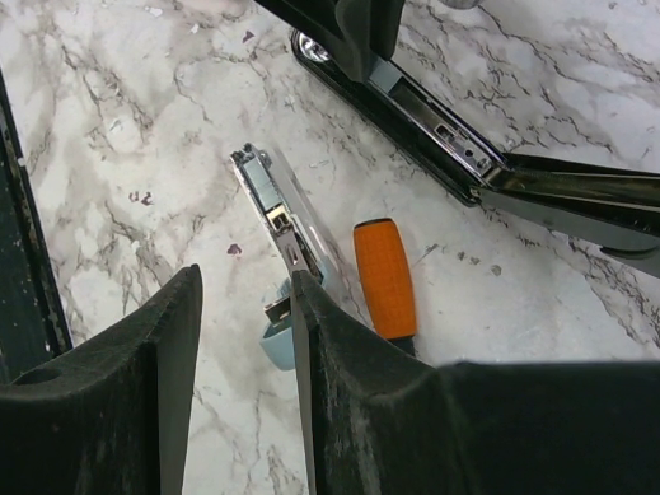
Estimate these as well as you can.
Prompt: Ignoring left-right and up-down, how far ahead of the fingers along the tool axis is the orange-handled screwdriver located at 384,276? In cm, please.
Response: 6.4 cm

Prompt: Test item: indicate whether the orange-handled screwdriver located at 384,276 is located left or right of the gripper.
Response: right

